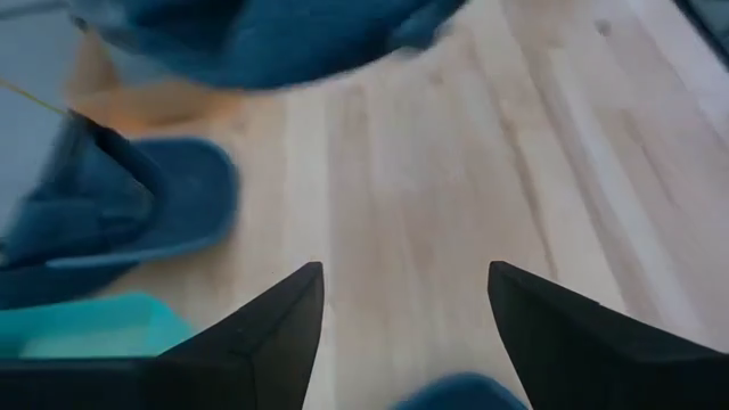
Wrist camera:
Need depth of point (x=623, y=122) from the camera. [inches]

14.4 inches

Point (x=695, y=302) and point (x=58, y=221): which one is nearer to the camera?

Point (x=695, y=302)

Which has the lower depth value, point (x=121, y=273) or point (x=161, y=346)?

Point (x=161, y=346)

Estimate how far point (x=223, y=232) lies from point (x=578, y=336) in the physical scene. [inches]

13.4 inches

